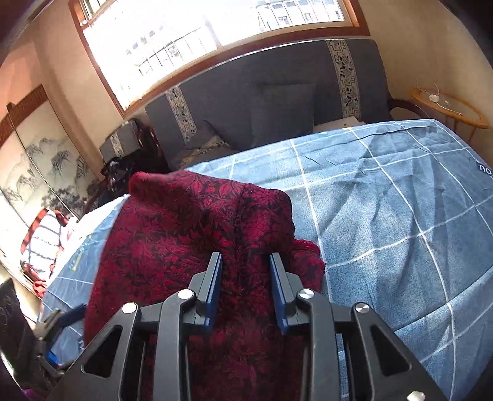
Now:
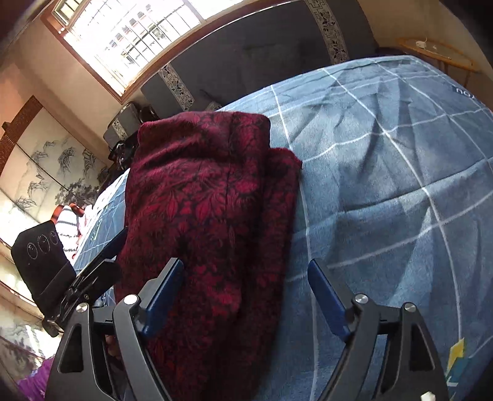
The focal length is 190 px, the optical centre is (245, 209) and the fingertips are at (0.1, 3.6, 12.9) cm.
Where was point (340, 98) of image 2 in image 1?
[374, 177]
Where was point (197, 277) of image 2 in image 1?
out of view
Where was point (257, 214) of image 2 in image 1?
[281, 345]
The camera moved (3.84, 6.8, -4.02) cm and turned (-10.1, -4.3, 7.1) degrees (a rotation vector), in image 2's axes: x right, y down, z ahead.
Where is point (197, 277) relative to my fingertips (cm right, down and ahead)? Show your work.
Match in image 1: out of view, so can't triangulate
Depth ≈ 12.7 cm
Right of the camera ≈ -3.4 cm
Down from the camera ≈ 4.9 cm
From the fingertips = (right, down, depth) - fingertips = (-3.4, 4.9, 12.7) - (0.1, 3.6, 12.9) = (-3.5, 1.3, -0.2) cm
Between the fingers? maybe
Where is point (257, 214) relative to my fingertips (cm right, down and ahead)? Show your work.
Match in image 1: (281, 345)
Lens distortion: too large to triangulate
Depth ≈ 15.3 cm
Right of the camera = (x - centre x) · depth / focal length = (257 - 245) · 15.3 / 190 = 1.0 cm
Down from the camera = (y - centre y) · depth / focal length = (214 - 209) · 15.3 / 190 = 0.4 cm
From the fingertips = (right, down, depth) - fingertips = (1.0, 0.4, 15.3) - (0.1, 3.6, 12.9) = (0.9, -3.2, 2.4) cm
Between the fingers? no
